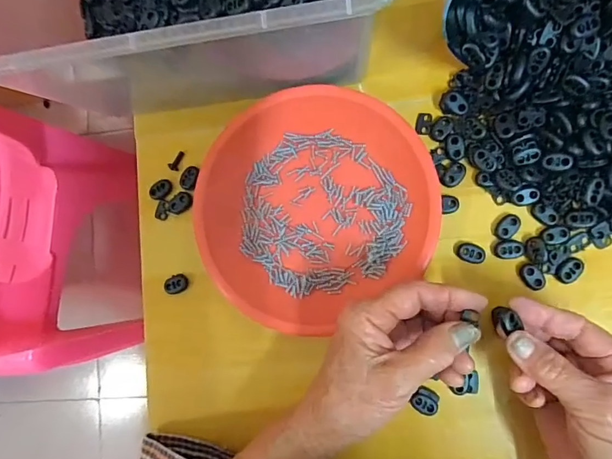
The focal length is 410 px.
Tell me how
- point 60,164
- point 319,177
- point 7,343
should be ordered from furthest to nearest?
point 60,164 > point 7,343 > point 319,177

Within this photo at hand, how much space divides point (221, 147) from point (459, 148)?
19.3cm

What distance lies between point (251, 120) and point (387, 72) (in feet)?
0.42

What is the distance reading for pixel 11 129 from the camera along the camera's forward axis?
57.3cm

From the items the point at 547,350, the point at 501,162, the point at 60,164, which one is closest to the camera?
the point at 547,350

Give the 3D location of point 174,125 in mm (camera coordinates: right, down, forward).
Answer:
(-117, -93, 374)

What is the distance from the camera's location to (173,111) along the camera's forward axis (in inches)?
14.63

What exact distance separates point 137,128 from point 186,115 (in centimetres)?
4.9

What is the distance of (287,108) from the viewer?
0.34m

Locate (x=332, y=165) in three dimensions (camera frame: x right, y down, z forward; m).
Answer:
(0.023, -0.054, 0.348)

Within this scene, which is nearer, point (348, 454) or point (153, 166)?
point (348, 454)

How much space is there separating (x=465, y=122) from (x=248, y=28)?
0.627 feet

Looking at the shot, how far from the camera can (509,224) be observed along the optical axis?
0.32 m

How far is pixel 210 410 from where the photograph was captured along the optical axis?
36.3 cm

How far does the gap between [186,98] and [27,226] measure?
0.43 m

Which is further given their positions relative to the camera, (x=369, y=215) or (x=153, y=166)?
(x=153, y=166)

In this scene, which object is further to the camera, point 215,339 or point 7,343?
point 7,343

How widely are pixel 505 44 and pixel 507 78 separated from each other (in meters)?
0.03

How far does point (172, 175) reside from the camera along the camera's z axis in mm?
376

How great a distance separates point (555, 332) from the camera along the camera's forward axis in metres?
0.26

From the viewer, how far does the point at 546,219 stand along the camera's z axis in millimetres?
309

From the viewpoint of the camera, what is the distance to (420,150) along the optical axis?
1.023ft

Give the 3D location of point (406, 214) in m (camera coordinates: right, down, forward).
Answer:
(0.082, -0.012, 0.327)
